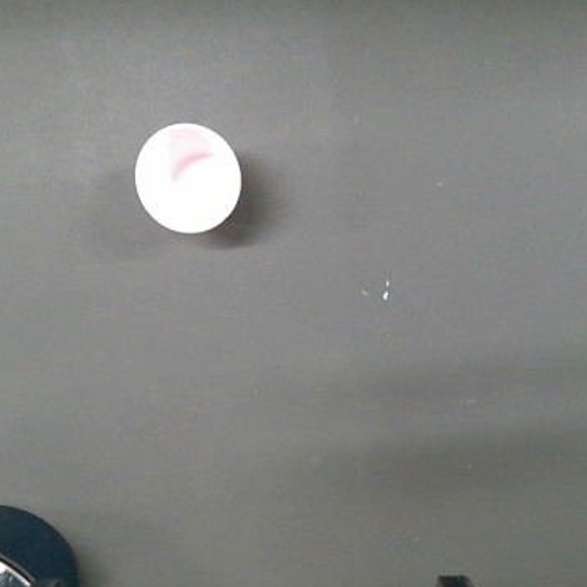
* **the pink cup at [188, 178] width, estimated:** 0.08 m
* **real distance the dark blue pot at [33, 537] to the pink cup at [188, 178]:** 0.35 m
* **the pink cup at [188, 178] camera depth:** 0.50 m
